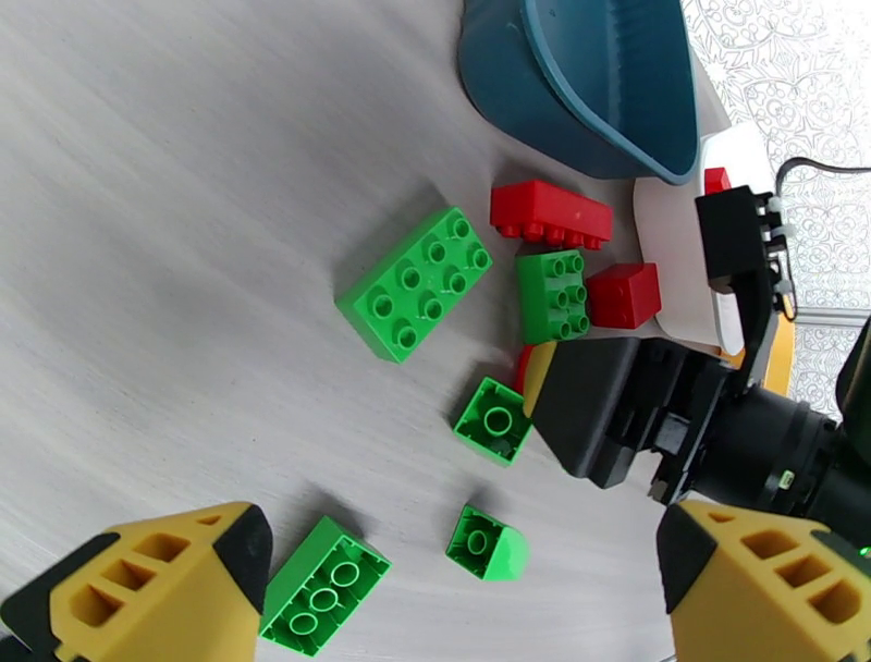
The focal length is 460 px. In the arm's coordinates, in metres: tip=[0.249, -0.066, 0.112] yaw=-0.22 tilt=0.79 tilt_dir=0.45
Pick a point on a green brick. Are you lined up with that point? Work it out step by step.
Green brick: at (321, 585)
Going straight down, the gripper lands at: (291, 435)
Error right in the picture ≈ 0.000 m
Error up in the picture ≈ -0.063 m
Picture right, in the arm's axes = (cos(yaw), sin(yaw)) = (cos(-0.22), sin(-0.22)) = (0.976, -0.218)
Picture up, in the arm's axes = (-sin(yaw), cos(yaw)) = (0.218, 0.976)
Move = error right · picture right + error up · picture up = 0.000 · (0.976, -0.218) + (-0.063) · (0.218, 0.976) = (-0.014, -0.061) m
New position = tip + move = (0.249, -0.066) + (-0.014, -0.061) = (0.235, -0.127) m
Length of the move = √((-0.014)² + (-0.061)²) = 0.063 m
Lined up (within 0.02 m)? 0.063 ≥ 0.02, so no
